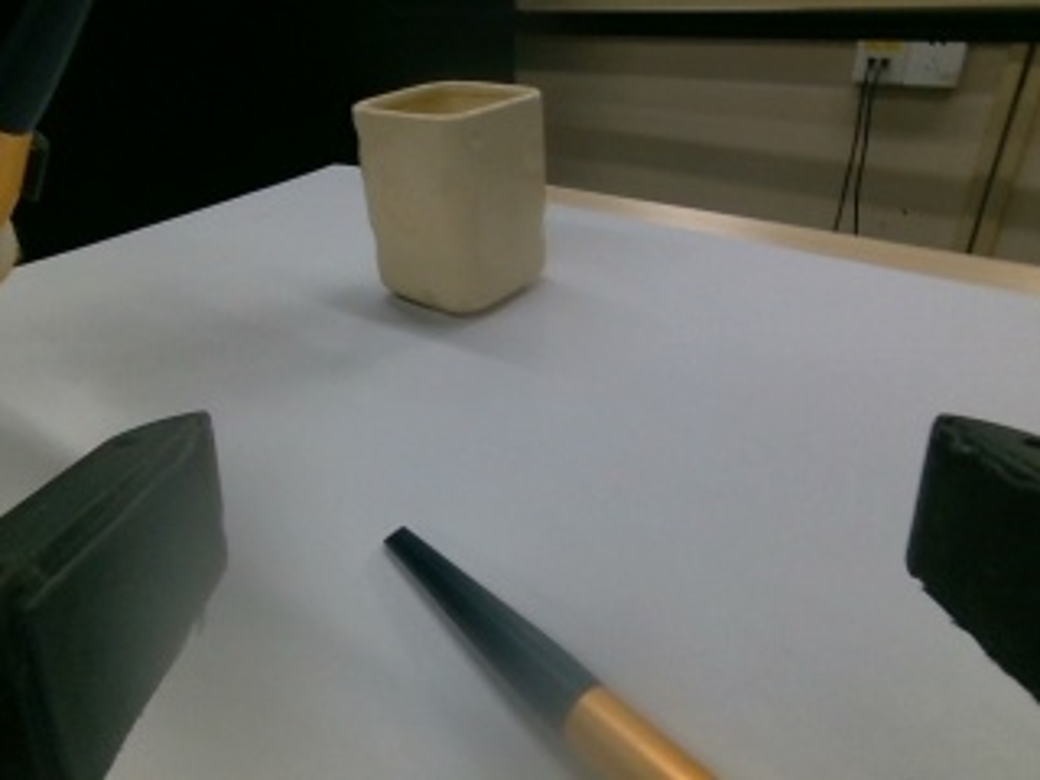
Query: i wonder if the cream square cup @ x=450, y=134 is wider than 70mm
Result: Yes.
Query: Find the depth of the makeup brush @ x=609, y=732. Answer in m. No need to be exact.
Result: 0.16m.
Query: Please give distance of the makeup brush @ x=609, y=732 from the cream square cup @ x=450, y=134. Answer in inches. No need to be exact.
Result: 11in.
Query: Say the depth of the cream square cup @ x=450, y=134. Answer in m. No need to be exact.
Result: 0.33m.
